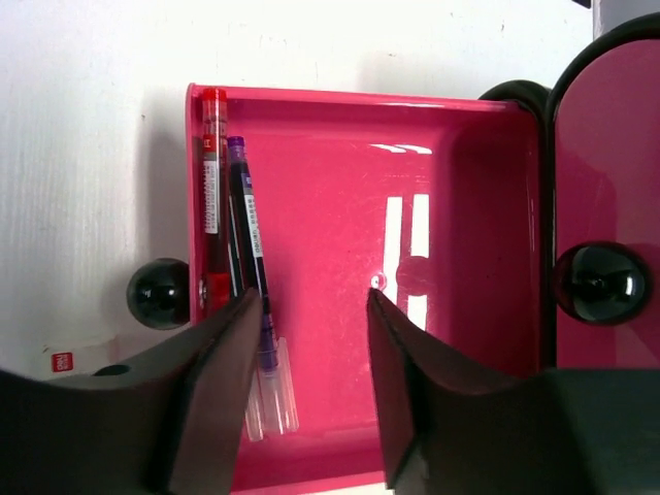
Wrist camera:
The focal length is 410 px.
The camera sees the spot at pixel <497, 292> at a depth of 21 centimetres.
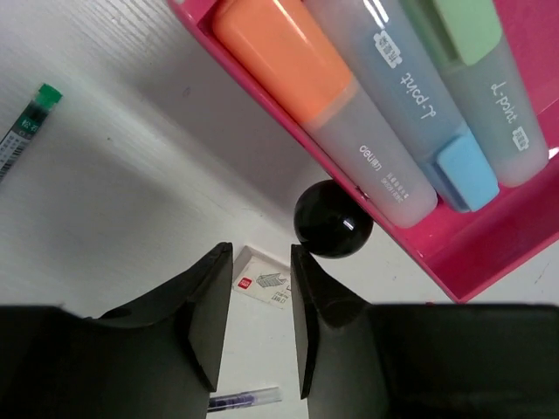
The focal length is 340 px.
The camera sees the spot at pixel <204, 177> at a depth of 23 centimetres.
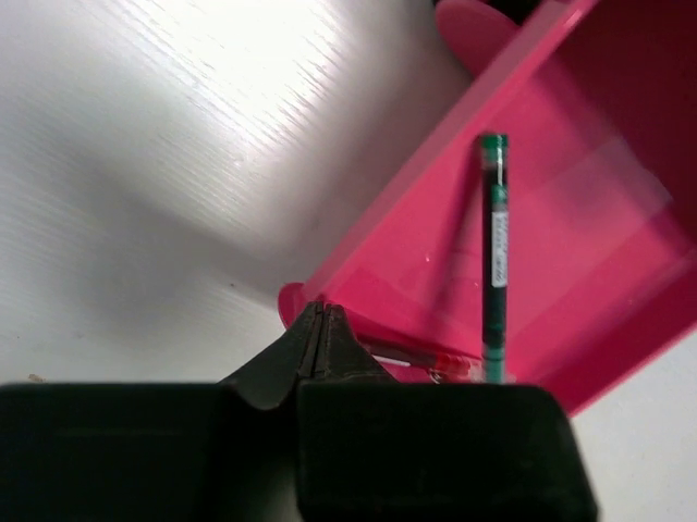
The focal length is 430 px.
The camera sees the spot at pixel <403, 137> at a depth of 21 centimetres.
